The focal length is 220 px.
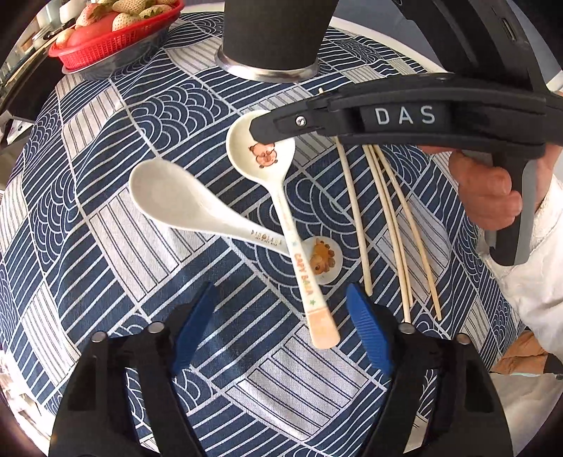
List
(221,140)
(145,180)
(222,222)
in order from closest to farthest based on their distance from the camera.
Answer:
(145,180)
(222,222)
(221,140)

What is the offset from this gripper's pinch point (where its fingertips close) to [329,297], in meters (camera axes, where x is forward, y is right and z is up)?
(0.002, 0.032, -0.010)

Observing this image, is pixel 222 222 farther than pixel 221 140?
No

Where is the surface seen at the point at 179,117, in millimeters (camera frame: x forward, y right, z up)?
(146, -83, 91)

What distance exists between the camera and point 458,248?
168mm

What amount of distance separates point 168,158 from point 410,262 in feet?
0.661

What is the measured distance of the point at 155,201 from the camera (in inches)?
4.18

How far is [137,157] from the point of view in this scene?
0.430ft

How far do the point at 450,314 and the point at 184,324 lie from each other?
216 mm

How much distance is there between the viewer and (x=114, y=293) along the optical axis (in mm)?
105

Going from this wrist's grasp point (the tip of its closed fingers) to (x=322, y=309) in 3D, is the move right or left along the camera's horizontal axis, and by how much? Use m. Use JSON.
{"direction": "right", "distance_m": 0.020}

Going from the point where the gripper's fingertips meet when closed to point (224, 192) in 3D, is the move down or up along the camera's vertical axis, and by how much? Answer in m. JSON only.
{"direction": "up", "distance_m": 0.058}

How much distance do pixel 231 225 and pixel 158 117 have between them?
118mm

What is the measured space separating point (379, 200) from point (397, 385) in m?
0.141

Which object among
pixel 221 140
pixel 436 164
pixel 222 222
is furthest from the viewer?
pixel 436 164

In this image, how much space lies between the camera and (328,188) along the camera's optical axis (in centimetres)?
15.3

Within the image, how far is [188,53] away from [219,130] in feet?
0.466

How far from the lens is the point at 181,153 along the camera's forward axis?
0.138 m

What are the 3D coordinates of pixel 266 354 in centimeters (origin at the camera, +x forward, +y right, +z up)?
(11.6, -0.8, -7.6)

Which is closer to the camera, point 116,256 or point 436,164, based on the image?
point 116,256

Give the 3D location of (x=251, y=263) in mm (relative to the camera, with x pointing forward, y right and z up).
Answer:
(129, -18, -21)

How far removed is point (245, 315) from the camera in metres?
0.120

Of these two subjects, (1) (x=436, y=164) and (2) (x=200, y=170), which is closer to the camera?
(2) (x=200, y=170)

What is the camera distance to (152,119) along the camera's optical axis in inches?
5.54

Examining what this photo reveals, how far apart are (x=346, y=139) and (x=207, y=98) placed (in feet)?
0.476

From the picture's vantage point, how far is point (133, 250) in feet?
0.378

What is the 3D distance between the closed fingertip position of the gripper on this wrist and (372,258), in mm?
69
